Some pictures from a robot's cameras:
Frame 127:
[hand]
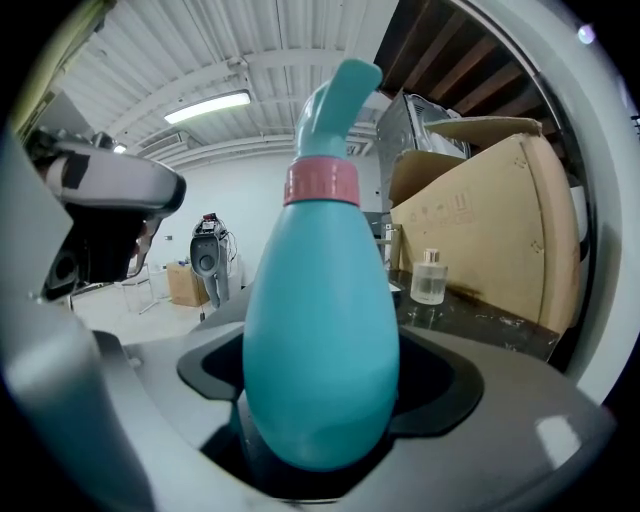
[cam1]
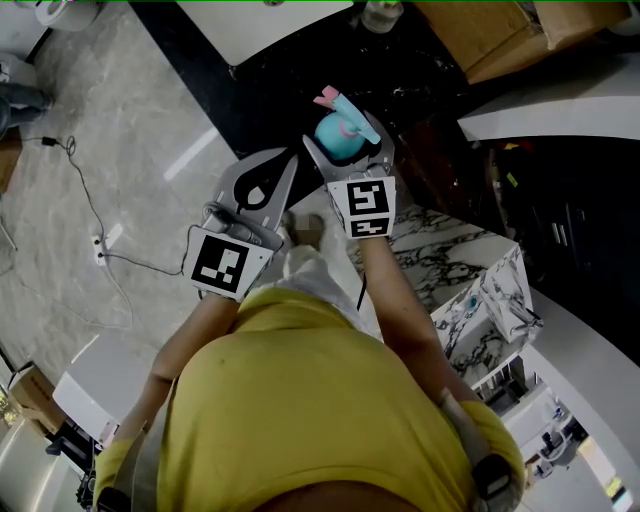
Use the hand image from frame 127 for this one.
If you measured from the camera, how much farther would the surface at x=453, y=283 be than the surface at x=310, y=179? About 8.9 inches.
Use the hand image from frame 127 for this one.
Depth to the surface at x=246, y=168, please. About 92.7 inches.
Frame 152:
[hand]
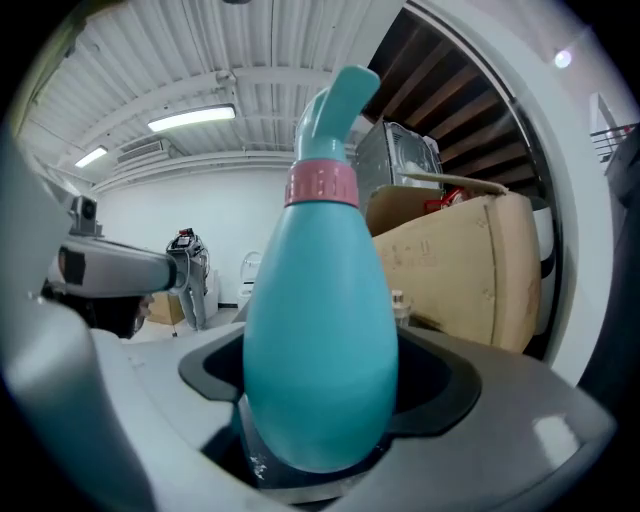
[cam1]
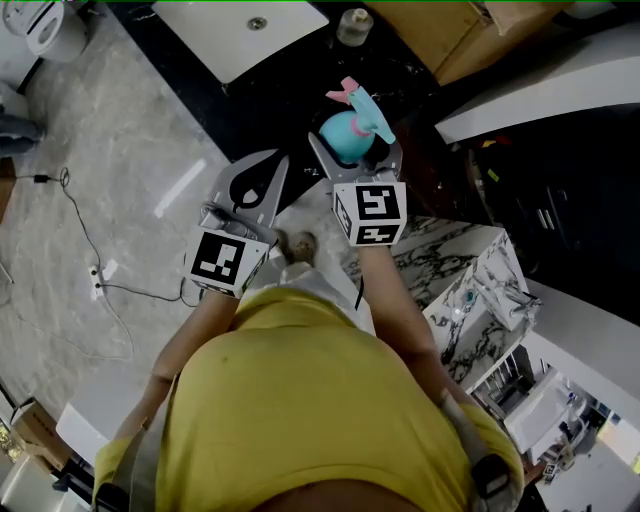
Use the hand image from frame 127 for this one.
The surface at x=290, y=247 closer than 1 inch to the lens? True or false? False.
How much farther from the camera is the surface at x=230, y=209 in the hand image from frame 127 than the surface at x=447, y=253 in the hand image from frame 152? 84.4 inches.
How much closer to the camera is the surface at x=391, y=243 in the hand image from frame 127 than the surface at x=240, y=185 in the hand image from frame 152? 72.1 inches.
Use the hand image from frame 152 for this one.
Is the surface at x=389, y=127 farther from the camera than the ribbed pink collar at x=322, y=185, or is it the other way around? The surface at x=389, y=127.
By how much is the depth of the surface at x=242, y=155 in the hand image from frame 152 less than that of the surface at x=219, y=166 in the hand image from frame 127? 15.1 inches.
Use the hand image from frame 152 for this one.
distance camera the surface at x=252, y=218 About 94.2 inches.
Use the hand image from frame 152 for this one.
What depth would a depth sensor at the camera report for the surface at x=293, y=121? About 67.6 inches.
